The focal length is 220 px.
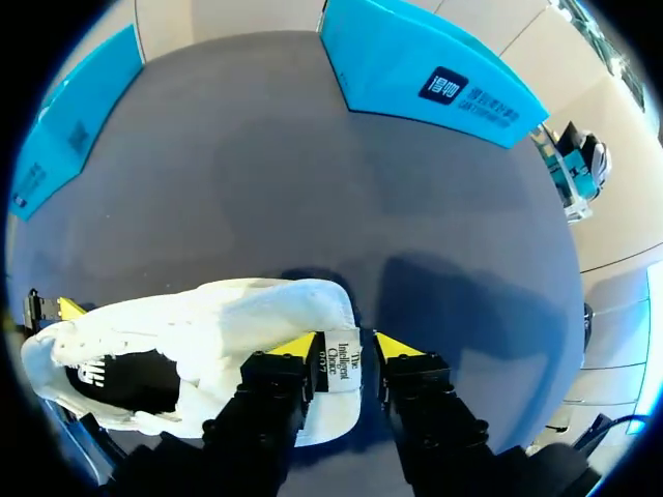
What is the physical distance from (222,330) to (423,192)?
0.738ft

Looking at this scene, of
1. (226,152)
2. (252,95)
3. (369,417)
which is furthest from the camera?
(252,95)

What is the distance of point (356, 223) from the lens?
19.0 centimetres

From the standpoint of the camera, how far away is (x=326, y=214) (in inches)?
7.28

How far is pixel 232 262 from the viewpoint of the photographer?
0.155m

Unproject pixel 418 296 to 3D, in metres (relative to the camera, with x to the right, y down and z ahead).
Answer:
(0.065, 0.039, 0.190)

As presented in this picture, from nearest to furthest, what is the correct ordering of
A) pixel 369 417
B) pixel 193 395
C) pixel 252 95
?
pixel 193 395, pixel 369 417, pixel 252 95

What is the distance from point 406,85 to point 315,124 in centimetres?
11.7

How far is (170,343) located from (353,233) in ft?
0.562

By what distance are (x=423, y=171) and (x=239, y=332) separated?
9.43 inches

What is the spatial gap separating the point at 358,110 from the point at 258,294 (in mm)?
236

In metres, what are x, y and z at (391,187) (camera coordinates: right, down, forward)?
(0.045, -0.067, 0.210)

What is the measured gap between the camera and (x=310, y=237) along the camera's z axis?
0.176 meters

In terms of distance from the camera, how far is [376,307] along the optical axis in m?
0.177

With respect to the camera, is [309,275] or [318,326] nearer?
[318,326]

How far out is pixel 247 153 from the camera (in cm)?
17.9

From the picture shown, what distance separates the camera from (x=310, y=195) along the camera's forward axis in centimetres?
18.5

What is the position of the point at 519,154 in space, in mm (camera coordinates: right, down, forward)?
(404, -233, 350)

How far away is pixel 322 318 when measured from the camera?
123 millimetres

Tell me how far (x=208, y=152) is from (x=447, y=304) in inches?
11.10

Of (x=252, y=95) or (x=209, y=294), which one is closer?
(x=209, y=294)

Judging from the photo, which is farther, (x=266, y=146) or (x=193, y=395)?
(x=266, y=146)

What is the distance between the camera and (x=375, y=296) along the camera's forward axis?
0.587ft
